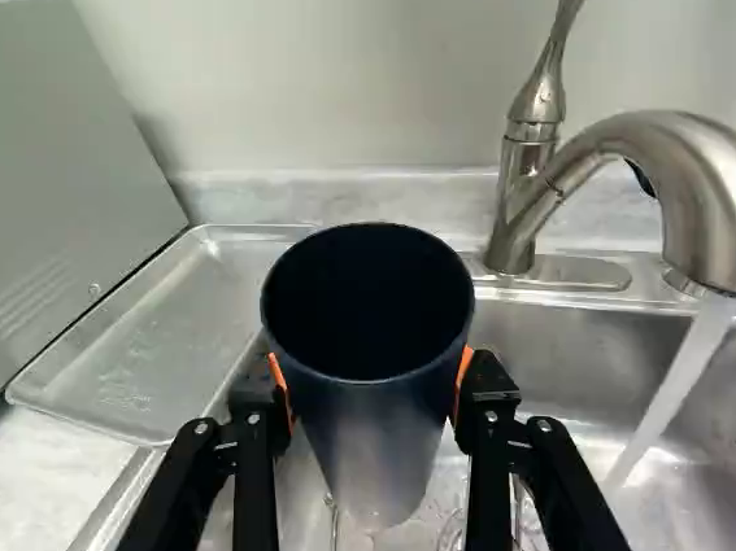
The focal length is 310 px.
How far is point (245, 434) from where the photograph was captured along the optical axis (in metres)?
0.114

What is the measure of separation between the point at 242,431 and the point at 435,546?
373 mm

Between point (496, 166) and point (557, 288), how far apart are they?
174mm

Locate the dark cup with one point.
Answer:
(371, 412)

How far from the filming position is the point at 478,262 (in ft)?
1.276

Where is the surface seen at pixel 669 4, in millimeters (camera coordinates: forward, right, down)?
(281, 287, -259)

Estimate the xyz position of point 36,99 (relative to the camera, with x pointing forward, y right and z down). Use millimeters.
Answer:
(308, -336, -179)

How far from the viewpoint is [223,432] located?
4.72 inches

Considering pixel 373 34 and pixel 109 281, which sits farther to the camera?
pixel 109 281

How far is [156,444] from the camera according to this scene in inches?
9.86

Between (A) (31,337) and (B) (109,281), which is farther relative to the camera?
(B) (109,281)

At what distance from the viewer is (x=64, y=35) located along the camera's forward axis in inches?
12.80

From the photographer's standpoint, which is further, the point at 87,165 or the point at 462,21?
the point at 87,165

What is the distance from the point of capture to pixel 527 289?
1.156 ft

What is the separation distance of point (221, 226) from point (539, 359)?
1.665 ft

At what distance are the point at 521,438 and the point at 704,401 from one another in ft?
1.303

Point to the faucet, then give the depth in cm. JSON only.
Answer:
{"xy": [709, 192], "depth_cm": 11.9}

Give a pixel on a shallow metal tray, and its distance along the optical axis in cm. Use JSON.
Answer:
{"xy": [157, 328], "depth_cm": 37.4}

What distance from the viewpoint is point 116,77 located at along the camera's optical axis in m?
0.445

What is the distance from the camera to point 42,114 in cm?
31.4
